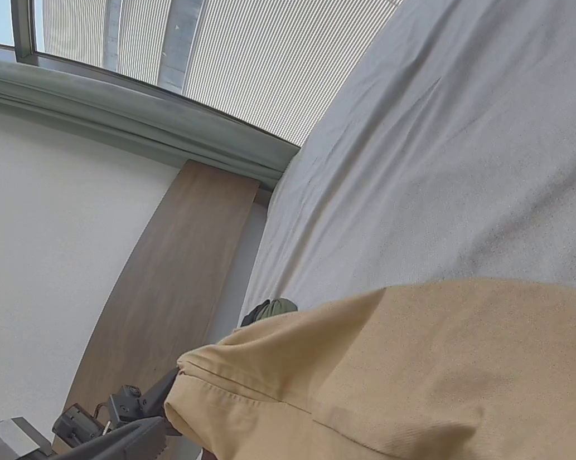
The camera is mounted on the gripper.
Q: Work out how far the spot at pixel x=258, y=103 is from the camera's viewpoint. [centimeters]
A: Looks like 130.2 cm.
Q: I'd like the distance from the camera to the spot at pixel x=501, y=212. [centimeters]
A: The spot at pixel x=501, y=212 sits about 18.4 cm away.
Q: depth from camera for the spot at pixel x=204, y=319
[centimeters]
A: 101.9 cm or so.
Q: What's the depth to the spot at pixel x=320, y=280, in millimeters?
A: 465 mm, roughly.
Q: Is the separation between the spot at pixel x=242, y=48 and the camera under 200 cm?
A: Yes
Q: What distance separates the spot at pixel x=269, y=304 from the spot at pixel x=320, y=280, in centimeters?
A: Straight line: 15.0 cm.
